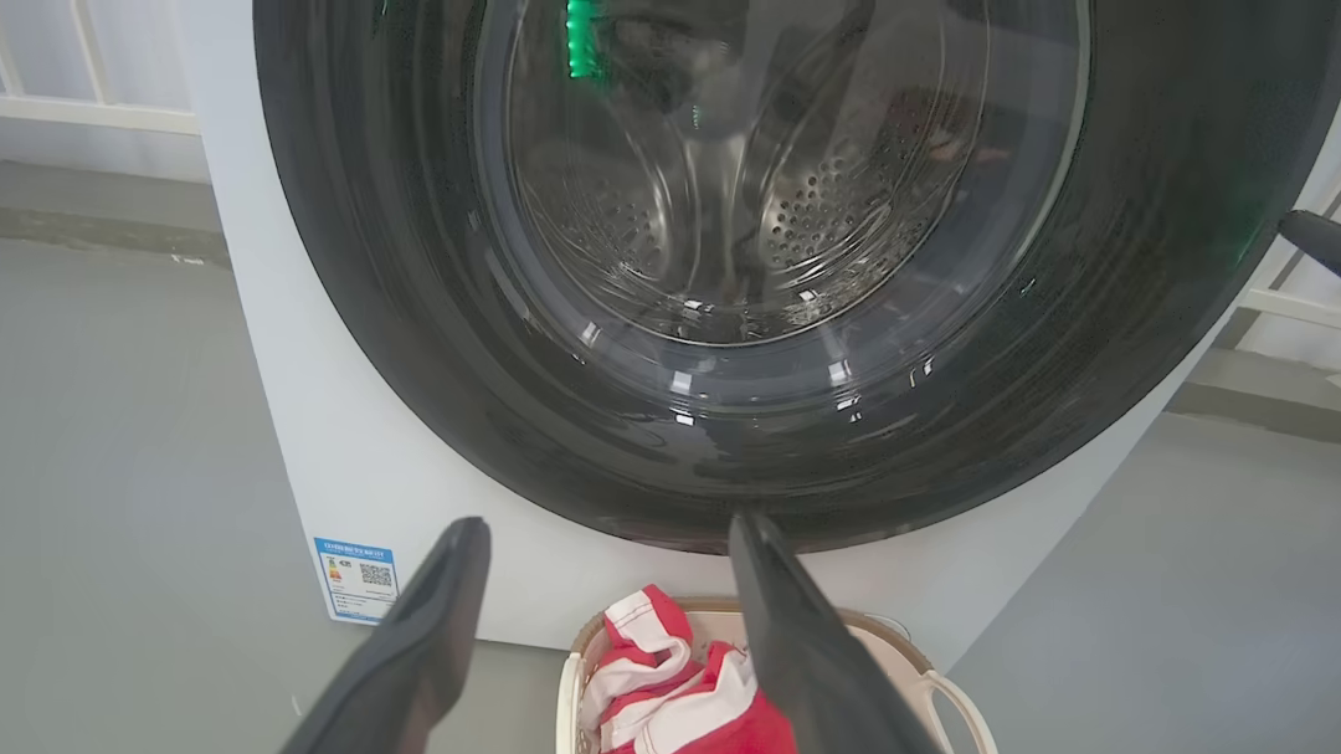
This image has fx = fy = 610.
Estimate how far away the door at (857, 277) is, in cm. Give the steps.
Actual size: about 46.7 cm
Edges: (320, 277), (1249, 277)
Size in the image = 1249 - 320 = 929 px
Distance from the camera = focal length * actual size / size in the image = 610 * 46.7 / 929 = 30.7 cm
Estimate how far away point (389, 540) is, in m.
0.51
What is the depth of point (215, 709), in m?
0.52
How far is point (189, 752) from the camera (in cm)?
49.0
